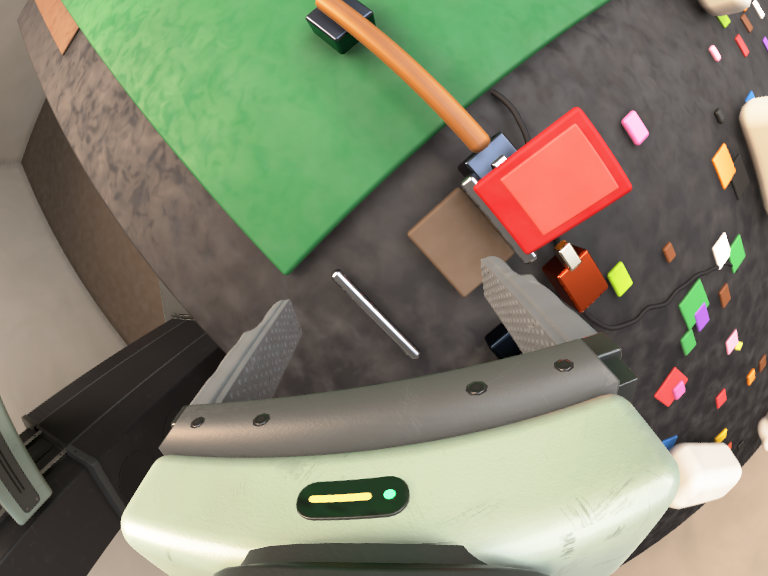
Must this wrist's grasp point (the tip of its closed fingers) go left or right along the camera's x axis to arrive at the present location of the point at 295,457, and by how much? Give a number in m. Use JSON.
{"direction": "left", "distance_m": 0.020}

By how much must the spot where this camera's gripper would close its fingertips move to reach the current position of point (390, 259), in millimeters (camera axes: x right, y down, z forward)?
(6, -39, 196)

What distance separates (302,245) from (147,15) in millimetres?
470

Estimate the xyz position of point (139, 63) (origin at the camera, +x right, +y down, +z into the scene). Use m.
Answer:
(-0.363, -0.333, 0.305)

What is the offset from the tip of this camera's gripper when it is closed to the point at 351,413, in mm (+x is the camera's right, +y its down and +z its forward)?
(-9, 22, -118)

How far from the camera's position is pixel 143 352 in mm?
693

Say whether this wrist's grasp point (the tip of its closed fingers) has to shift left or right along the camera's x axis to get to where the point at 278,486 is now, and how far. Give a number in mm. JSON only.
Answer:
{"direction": "left", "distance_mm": 21}

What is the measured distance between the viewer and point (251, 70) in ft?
1.02

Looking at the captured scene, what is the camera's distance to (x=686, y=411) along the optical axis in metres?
0.42

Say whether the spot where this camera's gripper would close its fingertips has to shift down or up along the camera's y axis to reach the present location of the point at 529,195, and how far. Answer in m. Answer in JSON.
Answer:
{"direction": "up", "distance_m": 0.090}

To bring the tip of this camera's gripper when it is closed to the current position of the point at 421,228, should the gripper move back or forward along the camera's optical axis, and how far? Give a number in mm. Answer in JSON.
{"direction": "forward", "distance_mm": 163}

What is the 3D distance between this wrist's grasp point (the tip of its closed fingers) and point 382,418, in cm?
12.4

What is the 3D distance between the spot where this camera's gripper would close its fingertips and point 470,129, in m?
0.19

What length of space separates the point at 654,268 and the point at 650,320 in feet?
0.27

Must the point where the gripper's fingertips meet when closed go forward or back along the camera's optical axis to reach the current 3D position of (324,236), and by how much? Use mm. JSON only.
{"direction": "forward", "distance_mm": 179}

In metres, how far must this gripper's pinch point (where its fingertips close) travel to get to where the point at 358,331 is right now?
0.23

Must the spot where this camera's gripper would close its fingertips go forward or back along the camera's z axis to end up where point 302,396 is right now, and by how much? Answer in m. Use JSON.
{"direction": "back", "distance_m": 0.109}

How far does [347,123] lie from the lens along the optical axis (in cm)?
32.6

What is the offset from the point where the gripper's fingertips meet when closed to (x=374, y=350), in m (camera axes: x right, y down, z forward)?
(-0.014, 0.075, 0.229)

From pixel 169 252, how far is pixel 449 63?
0.44m
